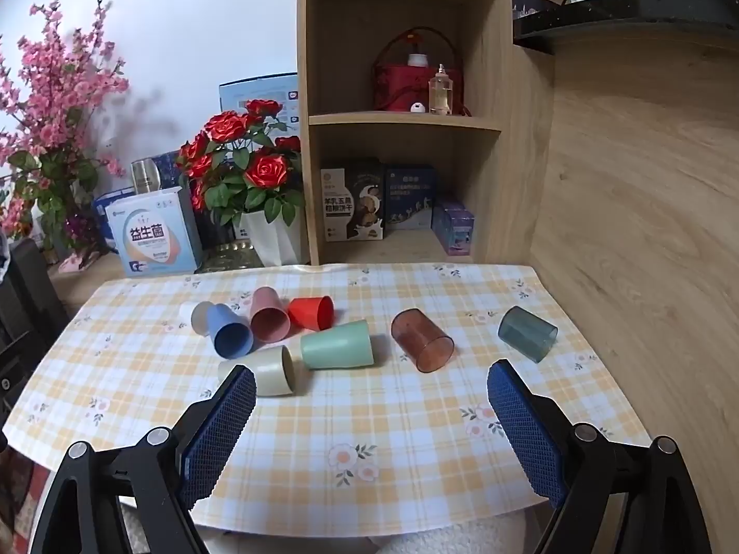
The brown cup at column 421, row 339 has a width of 6.5 cm.
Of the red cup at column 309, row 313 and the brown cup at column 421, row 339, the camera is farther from the red cup.
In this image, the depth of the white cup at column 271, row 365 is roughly 41.9 cm.
